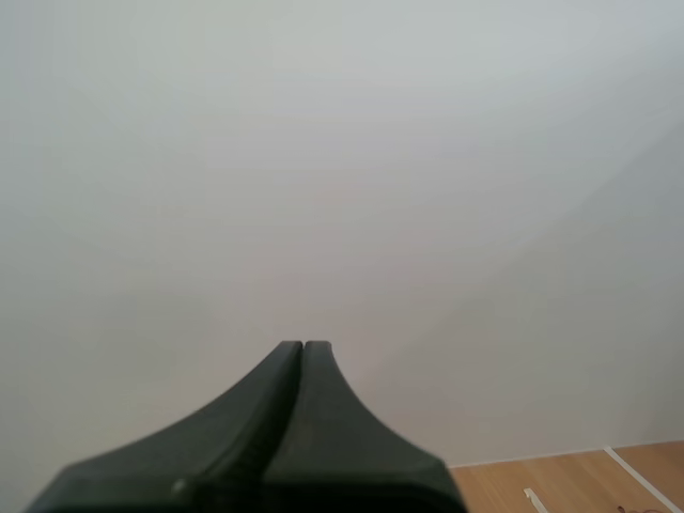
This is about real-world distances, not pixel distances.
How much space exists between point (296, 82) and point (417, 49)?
144 mm

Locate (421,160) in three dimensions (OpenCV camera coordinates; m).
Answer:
(0.093, -0.112, 0.522)

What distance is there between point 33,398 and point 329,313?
0.40 meters

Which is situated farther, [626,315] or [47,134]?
[626,315]

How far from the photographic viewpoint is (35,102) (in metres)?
0.45

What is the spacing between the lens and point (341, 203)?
1.717ft

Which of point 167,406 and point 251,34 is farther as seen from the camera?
point 167,406

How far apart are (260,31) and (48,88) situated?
236 mm

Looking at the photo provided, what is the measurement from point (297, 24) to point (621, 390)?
682mm

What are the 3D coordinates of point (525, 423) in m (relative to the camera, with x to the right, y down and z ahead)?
(0.267, 0.260, 0.620)

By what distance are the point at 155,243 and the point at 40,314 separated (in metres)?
0.17

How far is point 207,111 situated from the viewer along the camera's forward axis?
46.9 centimetres

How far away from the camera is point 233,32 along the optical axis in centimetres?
44.9

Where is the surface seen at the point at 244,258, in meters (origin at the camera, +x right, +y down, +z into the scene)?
(-0.129, 0.010, 0.526)

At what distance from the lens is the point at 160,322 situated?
532 mm

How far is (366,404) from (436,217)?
279 millimetres

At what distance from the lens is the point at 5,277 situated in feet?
1.62

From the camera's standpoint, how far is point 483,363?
0.60 metres

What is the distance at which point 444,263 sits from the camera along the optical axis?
557 mm

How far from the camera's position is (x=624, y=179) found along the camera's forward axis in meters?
0.56
